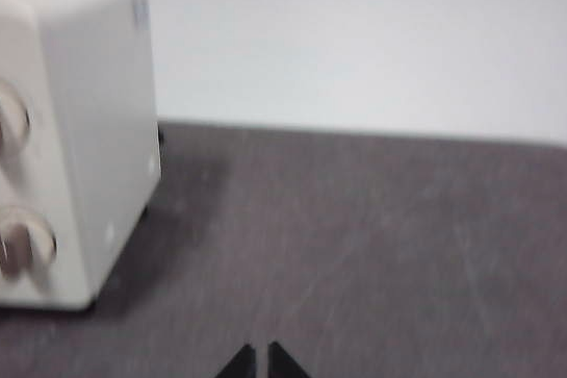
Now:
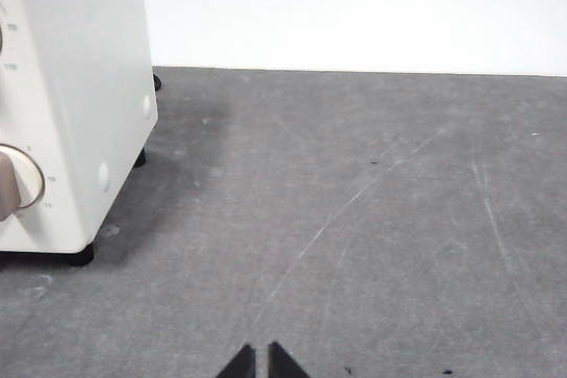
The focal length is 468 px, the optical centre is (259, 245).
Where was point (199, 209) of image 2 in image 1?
[196, 264]
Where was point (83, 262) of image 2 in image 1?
[85, 314]
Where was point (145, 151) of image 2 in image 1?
[147, 207]
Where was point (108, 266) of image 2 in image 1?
[109, 318]
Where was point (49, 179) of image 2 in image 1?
[61, 240]
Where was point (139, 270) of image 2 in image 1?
[139, 323]
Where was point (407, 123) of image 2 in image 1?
[394, 183]
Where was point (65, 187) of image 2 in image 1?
[74, 248]
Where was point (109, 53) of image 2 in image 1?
[120, 124]
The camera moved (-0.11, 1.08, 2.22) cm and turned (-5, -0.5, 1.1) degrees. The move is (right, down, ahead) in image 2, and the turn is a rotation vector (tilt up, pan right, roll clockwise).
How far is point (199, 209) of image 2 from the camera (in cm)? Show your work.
Match in image 1: (196, 264)
Lens distortion: small
Corrected for the turn = (196, 264) rotated by (5, 0.5, -1.1) degrees = (200, 224)
Parallax in y = 224 - 209 = 15 px
Pixels from centre = 224 - 245 = -21 px
Depth = (focal length × move down - pixels from centre × move ahead) / parallax = (468 × 1.08 - (-21) × 2.22) / 15 = (505.44 - (-46.62)) / 15 = 552.06 / 15 = 36.8 cm
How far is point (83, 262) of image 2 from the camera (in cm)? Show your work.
Match in image 1: (85, 314)
Lens distortion: small
Corrected for the turn = (85, 314) rotated by (5, 0.5, -1.1) degrees = (92, 276)
Parallax in y = 276 - 262 = 14 px
Pixels from centre = 276 - 245 = 31 px
Depth = (focal length × move down - pixels from centre × move ahead) / parallax = (468 × 1.08 - 31 × 2.22) / 14 = (505.44 - 68.82) / 14 = 436.62 / 14 = 31.2 cm
